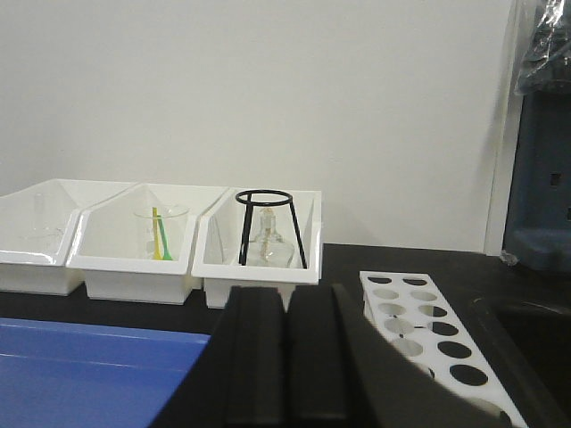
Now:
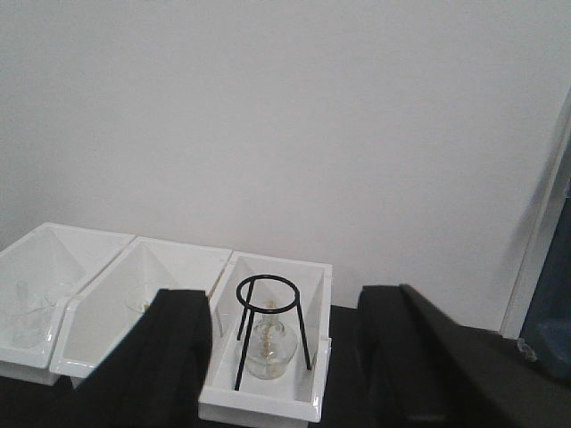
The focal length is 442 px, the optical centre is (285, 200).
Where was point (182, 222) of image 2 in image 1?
[181, 174]
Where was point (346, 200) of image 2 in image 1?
[330, 137]
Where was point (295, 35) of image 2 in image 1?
out of view
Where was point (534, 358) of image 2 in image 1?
[516, 261]
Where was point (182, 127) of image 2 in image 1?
[178, 81]
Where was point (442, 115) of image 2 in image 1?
[406, 49]
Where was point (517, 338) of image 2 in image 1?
[499, 253]
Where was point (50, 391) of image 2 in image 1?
[64, 299]
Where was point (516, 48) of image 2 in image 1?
out of view
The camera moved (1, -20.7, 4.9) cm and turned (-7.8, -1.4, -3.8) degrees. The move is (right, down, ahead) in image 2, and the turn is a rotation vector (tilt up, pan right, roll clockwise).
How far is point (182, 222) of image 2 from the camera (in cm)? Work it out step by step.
In image 1: (181, 174)
Lens distortion: small
With the camera's turn undone = (181, 174) rotated by (7.8, 1.4, 3.8) degrees = (195, 106)
Disparity in y = 106 - 222 = -116 px
Pixels from centre = 106 - 200 = -94 px
Depth = (focal length * move down - pixels from centre * move ahead) / disparity = (442 * (-20.7) - (-94) * 4.9) / (-116) = (-9149.4 - (-460.6)) / (-116) = -8688.8 / (-116) = 74.9 cm
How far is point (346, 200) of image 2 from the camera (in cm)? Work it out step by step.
In image 1: (330, 137)
Lens distortion: small
With the camera's turn undone = (330, 137) rotated by (7.8, 1.4, 3.8) degrees = (349, 77)
Disparity in y = 77 - 200 = -123 px
Pixels from centre = 77 - 200 = -123 px
Depth = (focal length * move down - pixels from centre * move ahead) / disparity = (442 * (-20.7) - (-123) * 4.9) / (-123) = (-9149.4 - (-602.7)) / (-123) = -8546.7 / (-123) = 69.5 cm
